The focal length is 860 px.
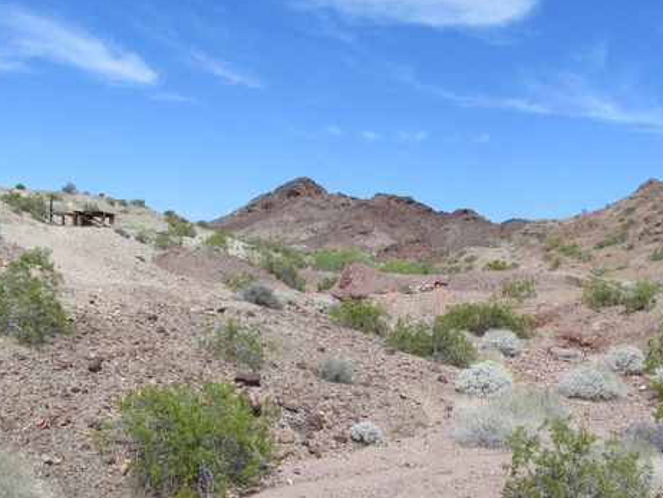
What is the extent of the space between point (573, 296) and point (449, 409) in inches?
442

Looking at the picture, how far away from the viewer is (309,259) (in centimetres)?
4480

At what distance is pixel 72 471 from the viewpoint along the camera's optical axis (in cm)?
826

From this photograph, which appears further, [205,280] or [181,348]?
[205,280]

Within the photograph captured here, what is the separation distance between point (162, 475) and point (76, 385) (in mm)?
2124

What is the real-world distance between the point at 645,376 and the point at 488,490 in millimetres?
7705

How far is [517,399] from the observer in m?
11.1

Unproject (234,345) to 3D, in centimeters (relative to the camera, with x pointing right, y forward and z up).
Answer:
(-132, 1184, -132)

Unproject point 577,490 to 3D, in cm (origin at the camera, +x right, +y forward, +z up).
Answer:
(211, 722, -207)

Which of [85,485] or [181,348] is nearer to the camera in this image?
[85,485]

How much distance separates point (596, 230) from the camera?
5164 cm

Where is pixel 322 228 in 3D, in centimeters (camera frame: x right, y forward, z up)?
(-82, 7846, 181)

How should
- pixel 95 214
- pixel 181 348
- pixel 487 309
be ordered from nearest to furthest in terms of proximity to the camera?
pixel 181 348 → pixel 487 309 → pixel 95 214

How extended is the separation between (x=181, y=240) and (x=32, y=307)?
18390mm

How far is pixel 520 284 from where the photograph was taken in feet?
78.5

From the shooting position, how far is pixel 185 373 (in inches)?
428

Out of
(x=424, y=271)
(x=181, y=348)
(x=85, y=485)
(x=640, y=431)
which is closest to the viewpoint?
(x=85, y=485)

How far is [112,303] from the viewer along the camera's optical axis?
13.2 m

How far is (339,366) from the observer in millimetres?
12384

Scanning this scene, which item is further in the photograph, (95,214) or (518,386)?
(95,214)

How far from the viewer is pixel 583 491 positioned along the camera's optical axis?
7.25m

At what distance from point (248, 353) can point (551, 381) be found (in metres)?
5.73

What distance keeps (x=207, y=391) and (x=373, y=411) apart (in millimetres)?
3292
